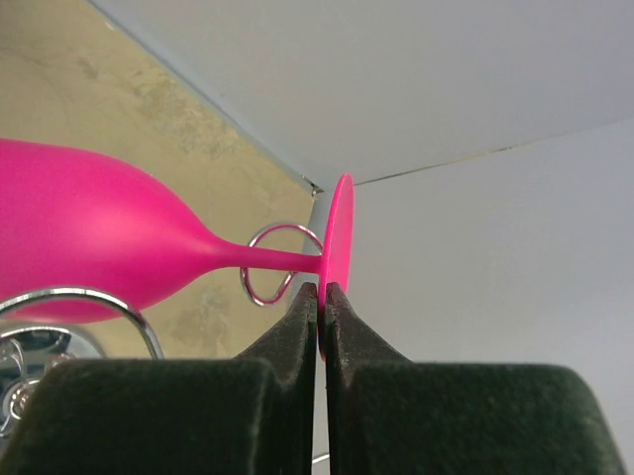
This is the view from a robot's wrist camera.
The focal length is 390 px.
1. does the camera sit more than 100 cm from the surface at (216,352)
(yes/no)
No.
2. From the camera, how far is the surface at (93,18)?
44.9 cm.
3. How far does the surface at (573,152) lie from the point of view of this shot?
50.3 cm.
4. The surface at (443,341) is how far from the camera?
50.0 cm.
